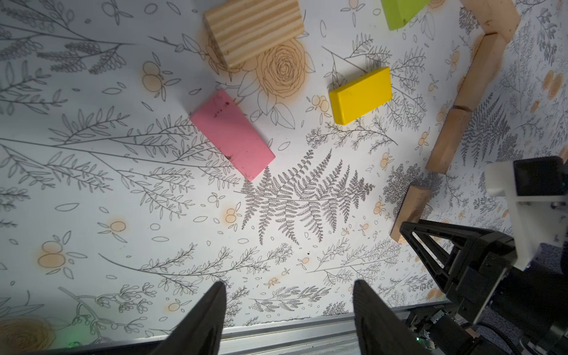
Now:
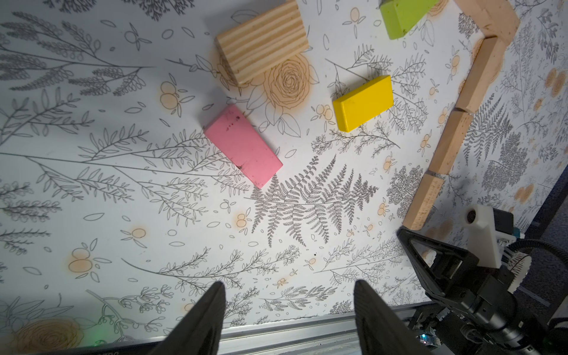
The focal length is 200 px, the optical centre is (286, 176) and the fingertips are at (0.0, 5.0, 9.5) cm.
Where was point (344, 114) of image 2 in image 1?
[341, 106]
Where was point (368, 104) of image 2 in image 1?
[366, 96]
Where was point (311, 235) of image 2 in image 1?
[305, 233]
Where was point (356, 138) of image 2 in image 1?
[352, 132]
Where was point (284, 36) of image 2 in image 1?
[278, 17]
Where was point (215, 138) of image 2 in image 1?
[202, 126]
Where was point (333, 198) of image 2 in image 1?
[328, 195]
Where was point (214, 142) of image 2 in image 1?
[201, 130]
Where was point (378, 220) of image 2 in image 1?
[374, 219]
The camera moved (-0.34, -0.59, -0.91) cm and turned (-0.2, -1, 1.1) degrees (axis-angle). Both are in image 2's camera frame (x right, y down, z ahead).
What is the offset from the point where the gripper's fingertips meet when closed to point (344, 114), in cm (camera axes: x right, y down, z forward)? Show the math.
Match in image 1: (341, 106)
Lens distortion: small
With the camera's turn undone = (341, 106) rotated by (0.2, 1, -1.1) degrees = (343, 104)
Parallax in y = 104 - 114 = -10 px
Pixels from centre = 104 - 176 = -72 px
Depth = (focal length × move down - pixels from centre × move ahead) / parallax = (200 × (-0.59) - (-72) × (-0.91)) / (-10) = (-118 - 65.52) / (-10) = -183.52 / (-10) = 18.4 cm
Right of the camera ≈ 5.3 cm
Down from the camera ≈ -5.3 cm
Offset = (right, down, depth) - fingertips = (5.3, -5.3, 18.4) - (0.0, 5.0, 9.5) = (5.3, -10.3, 8.9) cm
Is that point where the fingertips would close? no
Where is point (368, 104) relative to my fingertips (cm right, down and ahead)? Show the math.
Match in image 1: (366, 96)
Lens distortion: small
With the camera's turn undone = (366, 96) rotated by (0.2, 1, -1.1) degrees = (369, 93)
Parallax in y = 93 - 104 = -11 px
Pixels from centre = 93 - 176 = -83 px
Depth = (focal length × move down - pixels from centre × move ahead) / parallax = (200 × (-0.59) - (-83) × (-0.91)) / (-11) = (-118 - 75.53) / (-11) = -193.53 / (-11) = 17.6 cm
Right of the camera ≈ 7.2 cm
Down from the camera ≈ -6.0 cm
Offset = (right, down, depth) - fingertips = (7.2, -6.0, 17.6) - (0.0, 5.0, 9.5) = (7.2, -11.0, 8.1) cm
Is that point where the fingertips would close? no
